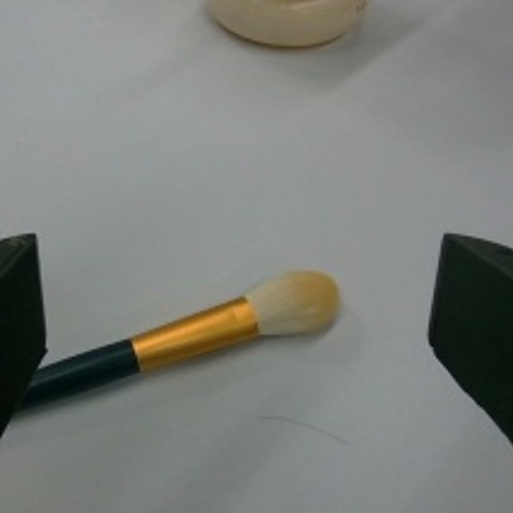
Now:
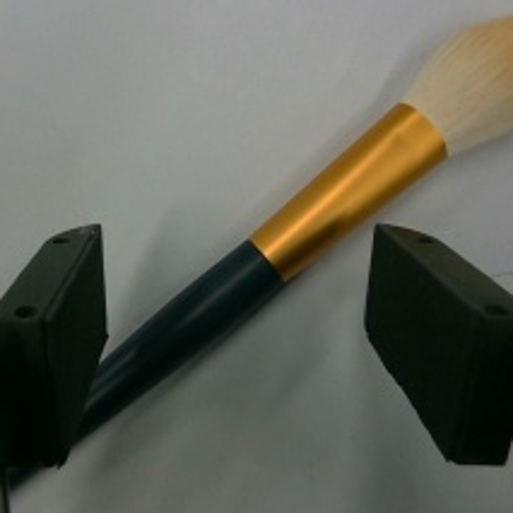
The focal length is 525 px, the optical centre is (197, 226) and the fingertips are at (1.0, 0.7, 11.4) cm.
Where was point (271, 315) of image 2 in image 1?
[125, 393]
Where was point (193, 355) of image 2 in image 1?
[59, 398]
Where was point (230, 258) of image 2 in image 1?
[111, 345]
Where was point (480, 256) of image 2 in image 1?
[268, 402]
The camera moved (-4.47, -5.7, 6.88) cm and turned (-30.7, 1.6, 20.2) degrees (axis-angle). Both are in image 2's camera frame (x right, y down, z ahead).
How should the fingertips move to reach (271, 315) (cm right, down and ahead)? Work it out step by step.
Match in image 1: (125, 393)
Lens distortion: small
Without the rotation = (125, 393) rotated by (30.7, -1.6, -20.2) degrees = (124, 127)
Parallax in y = 127 - 315 = -188 px
Pixels from centre = 127 - 226 = -99 px
Depth = (focal length * move down - pixels from centre * move ahead) / parallax = (525 * (-5.7) - (-99) * 6.88) / (-188) = (-2992.5 - (-681.12)) / (-188) = -2311.38 / (-188) = 12.3 cm
Right of the camera = (x - centre x) * depth / focal length = (271 - 197) * 12.3 / 525 = 1.7 cm
Down from the camera = (y - centre y) * depth / focal length = (315 - 226) * 12.3 / 525 = 2.1 cm
From the fingertips = (right, down, depth) - fingertips = (1.7, 2.1, 12.3) - (1.0, 0.7, 11.4) = (0.7, 1.4, 0.9) cm
If I closed now, would that point be between the fingertips? maybe
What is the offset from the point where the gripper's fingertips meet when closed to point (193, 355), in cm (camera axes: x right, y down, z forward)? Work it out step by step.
Match in image 1: (59, 398)
Lens distortion: small
Without the rotation = (59, 398) rotated by (30.7, -1.6, -20.2) degrees = (67, 153)
Parallax in y = 153 - 355 = -202 px
Pixels from centre = 153 - 226 = -73 px
Depth = (focal length * move down - pixels from centre * move ahead) / parallax = (525 * (-5.7) - (-73) * 6.88) / (-202) = (-2992.5 - (-502.24)) / (-202) = -2490.26 / (-202) = 12.3 cm
Right of the camera = (x - centre x) * depth / focal length = (193 - 197) * 12.3 / 525 = -0.1 cm
Down from the camera = (y - centre y) * depth / focal length = (355 - 226) * 12.3 / 525 = 3.0 cm
From the fingertips = (right, down, depth) - fingertips = (-0.1, 3.0, 12.3) - (1.0, 0.7, 11.4) = (-1.1, 2.3, 0.9) cm
If I closed now, would that point be between the fingertips? no
